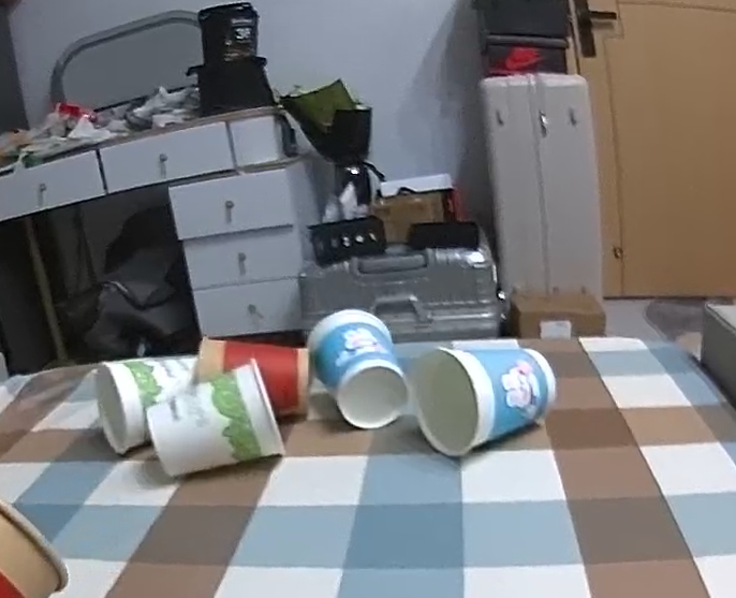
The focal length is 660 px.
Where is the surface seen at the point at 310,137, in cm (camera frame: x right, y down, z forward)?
(-15.9, -48.9, 195.9)

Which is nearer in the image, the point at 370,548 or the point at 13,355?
the point at 370,548

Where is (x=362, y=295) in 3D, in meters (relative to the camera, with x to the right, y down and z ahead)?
(-0.013, -0.008, 1.554)

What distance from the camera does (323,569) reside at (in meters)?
0.32

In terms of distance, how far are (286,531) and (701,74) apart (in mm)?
2180

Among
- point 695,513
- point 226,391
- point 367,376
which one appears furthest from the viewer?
point 367,376

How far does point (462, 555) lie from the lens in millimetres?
326

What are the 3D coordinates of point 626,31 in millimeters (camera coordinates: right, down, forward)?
(861, -905, 1946)

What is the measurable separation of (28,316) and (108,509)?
74.37 inches

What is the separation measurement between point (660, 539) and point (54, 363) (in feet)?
7.11

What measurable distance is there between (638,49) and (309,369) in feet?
6.42

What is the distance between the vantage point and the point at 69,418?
0.56 meters

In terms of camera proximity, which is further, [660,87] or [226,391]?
[660,87]

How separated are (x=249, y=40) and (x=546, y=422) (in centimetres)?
154.3

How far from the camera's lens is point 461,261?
1.51 meters

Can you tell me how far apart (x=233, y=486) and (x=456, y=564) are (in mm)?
167

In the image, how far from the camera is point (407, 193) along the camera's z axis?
182.5 cm

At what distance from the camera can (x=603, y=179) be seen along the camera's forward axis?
82.13 inches

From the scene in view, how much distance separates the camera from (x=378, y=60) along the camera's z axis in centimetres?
207.0

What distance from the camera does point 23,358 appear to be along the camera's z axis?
1.98 m

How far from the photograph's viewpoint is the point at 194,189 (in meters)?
1.77

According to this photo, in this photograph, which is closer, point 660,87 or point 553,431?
point 553,431

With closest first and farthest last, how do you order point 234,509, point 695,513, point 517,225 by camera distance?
1. point 695,513
2. point 234,509
3. point 517,225
